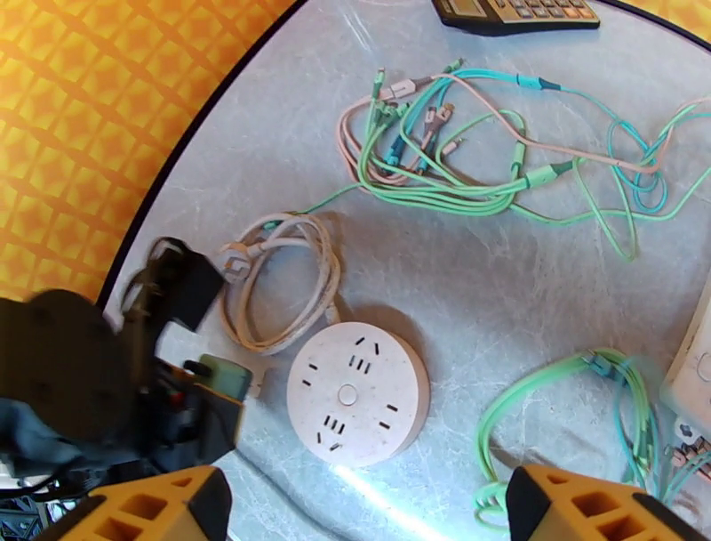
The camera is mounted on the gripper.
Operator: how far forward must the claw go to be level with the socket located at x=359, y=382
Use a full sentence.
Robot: Looking down the gripper's axis, the fingertips are behind the socket located at x=359, y=382 by 13 centimeters.
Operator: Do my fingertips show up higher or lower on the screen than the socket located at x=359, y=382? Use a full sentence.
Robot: The fingertips are lower in the photo.
